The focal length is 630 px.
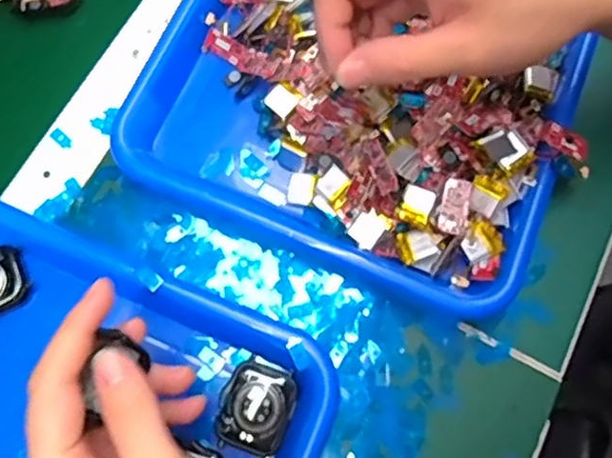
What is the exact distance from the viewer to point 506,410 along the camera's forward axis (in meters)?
0.36

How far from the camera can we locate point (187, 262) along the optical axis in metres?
0.37

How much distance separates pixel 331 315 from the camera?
369 millimetres

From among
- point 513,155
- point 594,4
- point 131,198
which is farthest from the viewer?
point 131,198

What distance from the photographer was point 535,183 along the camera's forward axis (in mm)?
356

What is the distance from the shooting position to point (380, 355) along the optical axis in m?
0.36

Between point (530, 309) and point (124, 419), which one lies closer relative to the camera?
point (124, 419)

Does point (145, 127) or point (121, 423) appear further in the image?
point (145, 127)

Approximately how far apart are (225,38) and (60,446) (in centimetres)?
25.5

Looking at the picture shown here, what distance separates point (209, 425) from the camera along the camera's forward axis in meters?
0.35

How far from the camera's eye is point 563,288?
1.216 feet

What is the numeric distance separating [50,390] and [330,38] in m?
0.18

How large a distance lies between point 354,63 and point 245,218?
0.400 feet

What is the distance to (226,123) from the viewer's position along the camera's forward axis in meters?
0.39

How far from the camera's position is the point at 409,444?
0.35m

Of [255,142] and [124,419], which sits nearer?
[124,419]

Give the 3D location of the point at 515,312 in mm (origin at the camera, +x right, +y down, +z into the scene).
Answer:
(120, 46, 368)

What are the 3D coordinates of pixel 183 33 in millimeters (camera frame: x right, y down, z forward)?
(-79, -127, 390)

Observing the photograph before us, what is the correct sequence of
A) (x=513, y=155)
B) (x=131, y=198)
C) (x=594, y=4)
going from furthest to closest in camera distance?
1. (x=131, y=198)
2. (x=513, y=155)
3. (x=594, y=4)

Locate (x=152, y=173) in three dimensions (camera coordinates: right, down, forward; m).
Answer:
(-0.090, -0.033, 0.361)

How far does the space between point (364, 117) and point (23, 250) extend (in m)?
0.21

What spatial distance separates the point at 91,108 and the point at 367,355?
0.23m

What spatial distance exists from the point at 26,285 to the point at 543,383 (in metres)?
0.30
